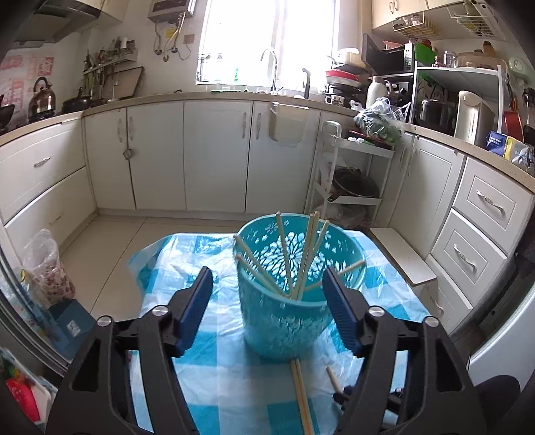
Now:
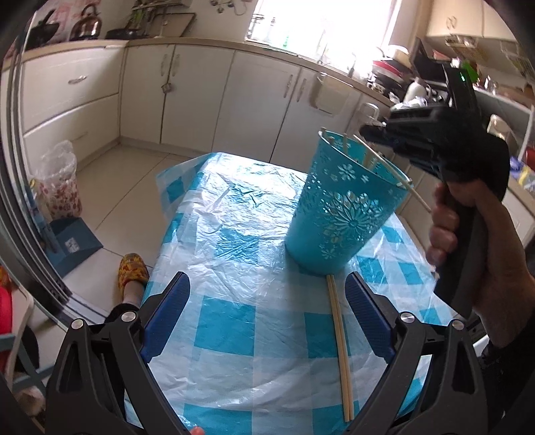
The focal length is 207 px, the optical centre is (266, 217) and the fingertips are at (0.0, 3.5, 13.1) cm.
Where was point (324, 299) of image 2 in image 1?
[289, 386]
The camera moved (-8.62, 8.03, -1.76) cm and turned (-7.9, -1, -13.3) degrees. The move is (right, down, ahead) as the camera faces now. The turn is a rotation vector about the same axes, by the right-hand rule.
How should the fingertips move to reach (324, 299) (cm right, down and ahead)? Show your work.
In image 1: (289, 386)
Lens distortion: too large to triangulate
Depth ~ 23.3 cm
Right of the camera ~ 7.3 cm
Down from the camera ~ 10.1 cm
From the fingertips = (right, down, depth) - fingertips = (7.3, 10.1, 23.3) - (0.0, 3.5, 13.1) = (7.3, 6.6, 10.2) cm
Would closing now pinch that exact spot? no
